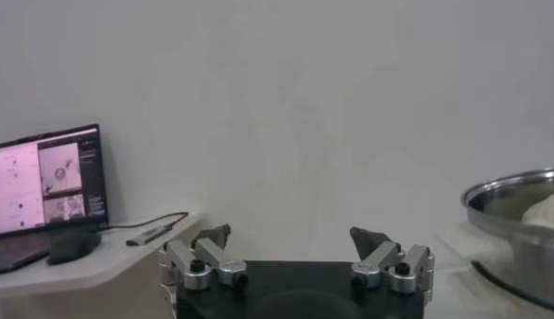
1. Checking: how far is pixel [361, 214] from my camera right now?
About 0.689 m.
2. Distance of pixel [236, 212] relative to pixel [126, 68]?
~0.453 m
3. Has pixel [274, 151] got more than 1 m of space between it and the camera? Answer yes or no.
no
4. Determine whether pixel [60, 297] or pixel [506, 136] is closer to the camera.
The closer one is pixel [506, 136].
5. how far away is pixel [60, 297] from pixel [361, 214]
Roughly 0.834 m in a straight line.
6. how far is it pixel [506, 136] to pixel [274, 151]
Around 0.483 m.
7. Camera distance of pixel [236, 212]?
I'd say 0.740 m.
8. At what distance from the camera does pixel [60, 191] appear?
Maybe 0.784 m.
